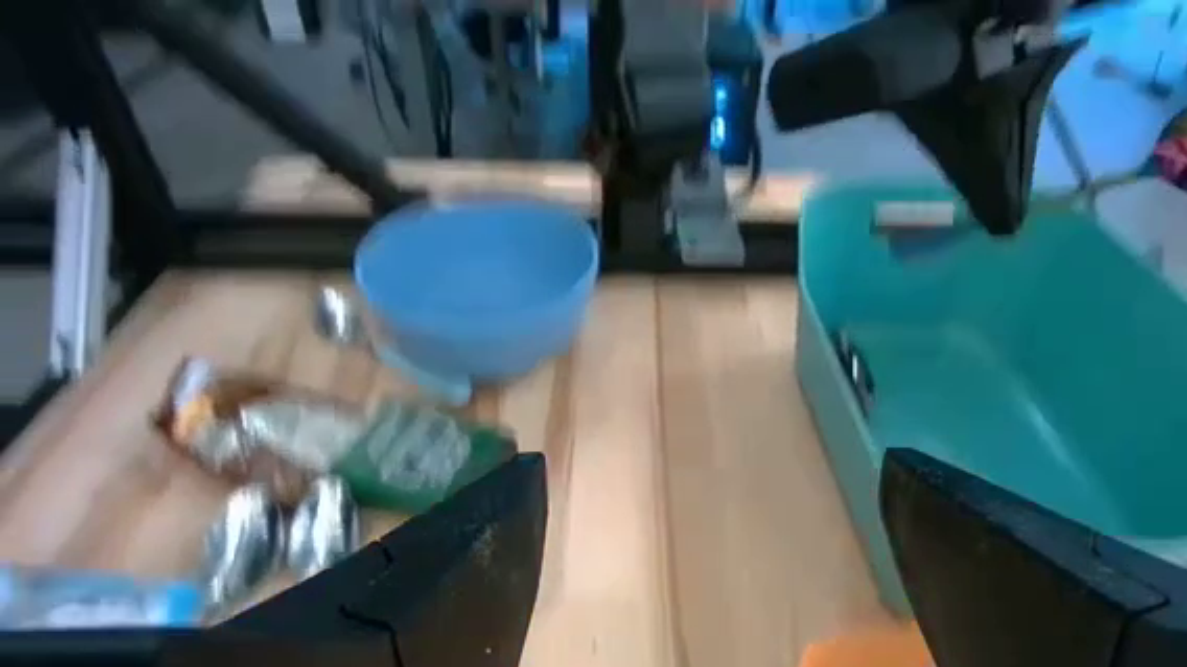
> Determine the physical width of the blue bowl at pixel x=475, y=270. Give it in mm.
about 128 millimeters
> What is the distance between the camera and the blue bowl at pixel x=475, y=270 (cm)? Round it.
about 49 centimeters
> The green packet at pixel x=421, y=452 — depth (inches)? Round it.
about 14 inches
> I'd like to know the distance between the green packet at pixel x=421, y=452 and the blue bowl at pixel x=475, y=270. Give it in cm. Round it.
about 17 centimeters
